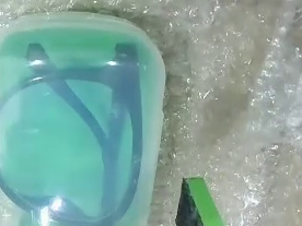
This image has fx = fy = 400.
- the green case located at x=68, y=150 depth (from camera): 12 centimetres
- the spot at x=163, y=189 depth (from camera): 17 centimetres
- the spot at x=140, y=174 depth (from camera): 13 centimetres
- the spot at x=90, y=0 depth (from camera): 13 centimetres
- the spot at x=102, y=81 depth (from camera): 12 centimetres
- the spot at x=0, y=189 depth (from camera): 13 centimetres
